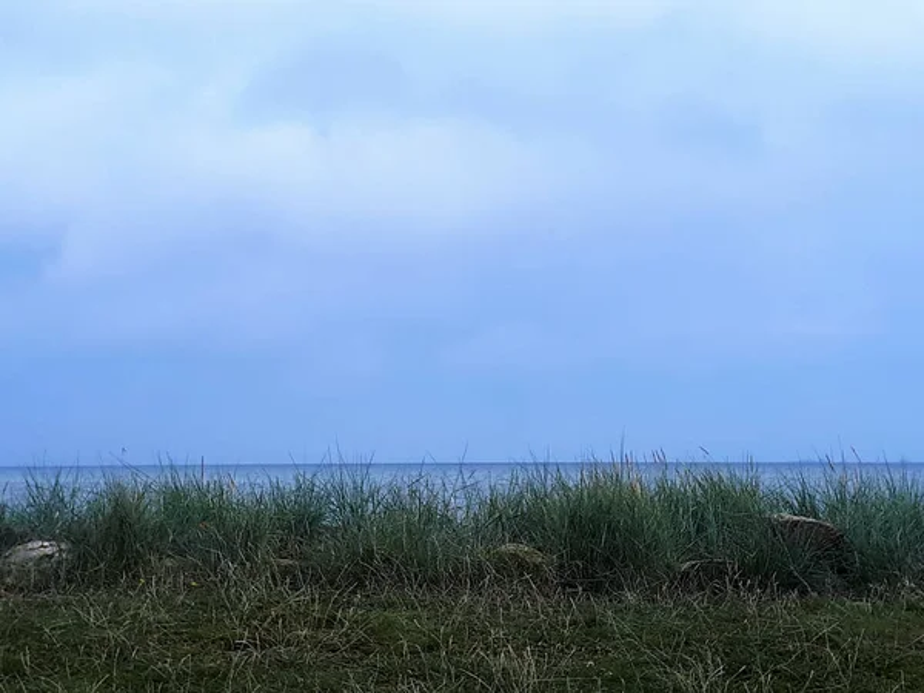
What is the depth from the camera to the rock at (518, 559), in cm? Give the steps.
Edge pixels: (491, 551), (553, 568)
Physical span across the view ~ 40.9 cm
Apparent span = sqrt((553 - 491)**2 + (568 - 551)**2) = 64 px
Focal length ~ 1080 px
Depth = focal length * physical span / apparent span = 1080 * 40.9 / 64 = 690.2 cm
